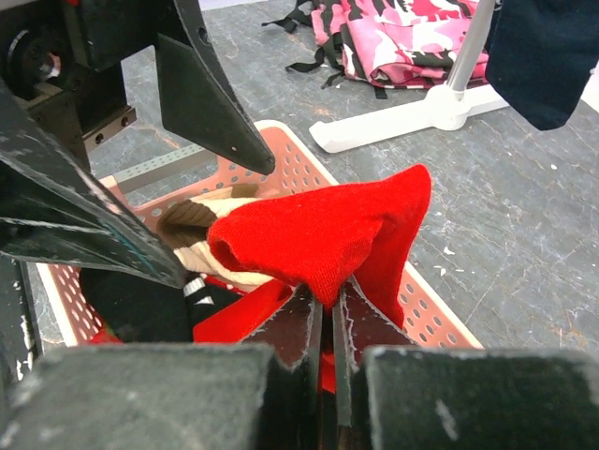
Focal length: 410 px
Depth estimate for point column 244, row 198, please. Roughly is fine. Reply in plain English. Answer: Estimated at 37 cm.
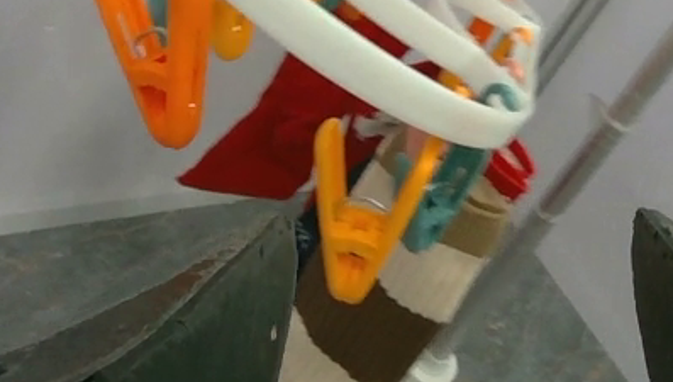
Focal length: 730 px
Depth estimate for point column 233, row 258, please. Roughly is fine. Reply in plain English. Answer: Estimated at 12 cm.
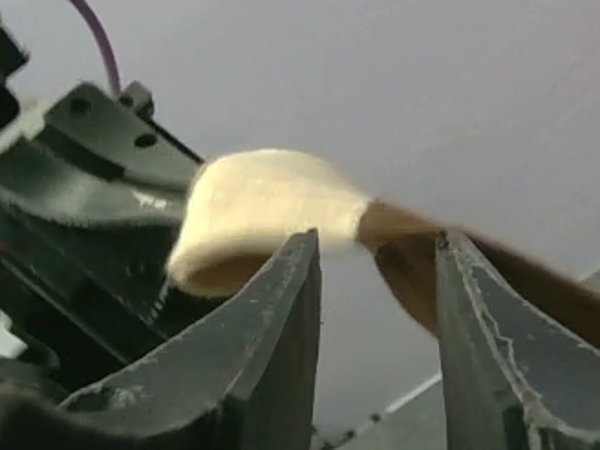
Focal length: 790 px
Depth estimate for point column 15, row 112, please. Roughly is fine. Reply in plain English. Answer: Estimated at 29 cm.
